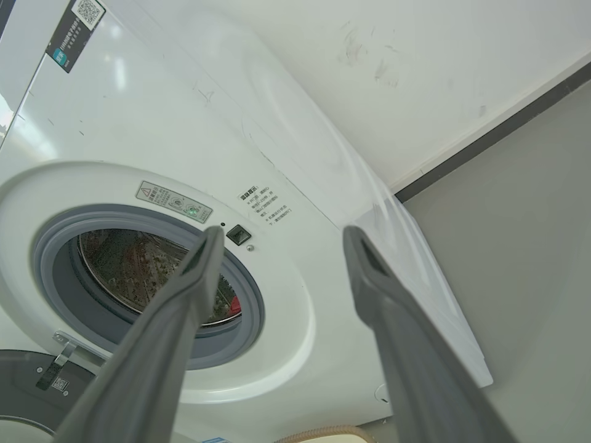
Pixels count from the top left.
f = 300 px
**Question:** what is distance of the spot at pixel <15, 302> to the camera
Use millimetres. Number only.
**Answer:** 457

**Question:** Distance of the spot at pixel <61, 378> from camera < 800 mm? Reply YES or NO.
**Answer:** YES

**Question:** Estimate the camera's range to the spot at pixel <249, 132>. Use millimetres. Number only.
**Answer:** 284

**Question:** What depth would a depth sensor at the camera report for the spot at pixel <189, 64> in millimetres? Number only.
**Answer:** 266

